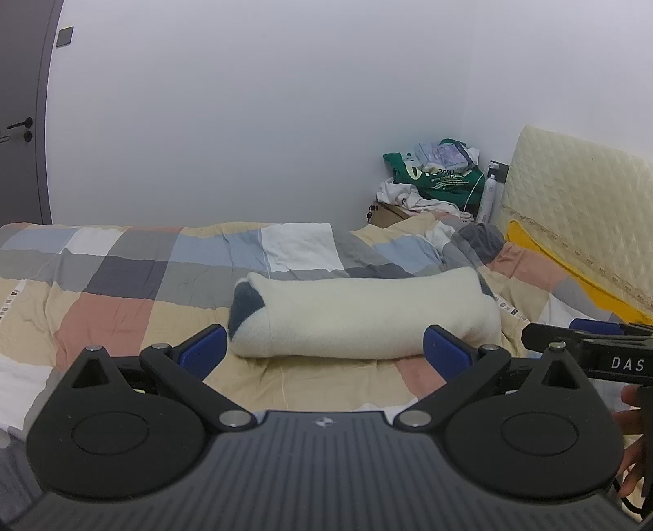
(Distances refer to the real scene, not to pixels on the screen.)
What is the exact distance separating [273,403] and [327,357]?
0.118m

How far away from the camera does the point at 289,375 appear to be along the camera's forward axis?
0.438 meters

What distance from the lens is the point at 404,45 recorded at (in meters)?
1.157

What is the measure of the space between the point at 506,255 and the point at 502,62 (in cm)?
100.5

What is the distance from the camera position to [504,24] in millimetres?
977

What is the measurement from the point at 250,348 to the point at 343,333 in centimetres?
14.5

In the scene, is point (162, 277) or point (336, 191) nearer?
point (162, 277)

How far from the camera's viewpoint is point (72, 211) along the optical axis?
1.110 meters

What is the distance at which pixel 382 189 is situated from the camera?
1361mm

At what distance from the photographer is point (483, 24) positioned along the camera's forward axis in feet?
3.583

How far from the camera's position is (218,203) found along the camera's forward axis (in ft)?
4.295

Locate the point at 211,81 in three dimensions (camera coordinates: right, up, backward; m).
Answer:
(-0.495, 0.697, -1.060)

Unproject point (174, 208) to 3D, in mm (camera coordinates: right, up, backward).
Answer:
(-721, 175, -1266)

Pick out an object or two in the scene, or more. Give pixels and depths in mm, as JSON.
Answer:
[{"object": "garment", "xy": [363, 315], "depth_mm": 461}, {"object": "bed", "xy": [123, 311], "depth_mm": 485}]

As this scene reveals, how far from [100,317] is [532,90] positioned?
165.4 centimetres

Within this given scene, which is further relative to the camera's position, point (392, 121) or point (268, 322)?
point (392, 121)

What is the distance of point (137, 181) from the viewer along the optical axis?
1162 mm

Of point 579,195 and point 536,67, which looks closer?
point 579,195
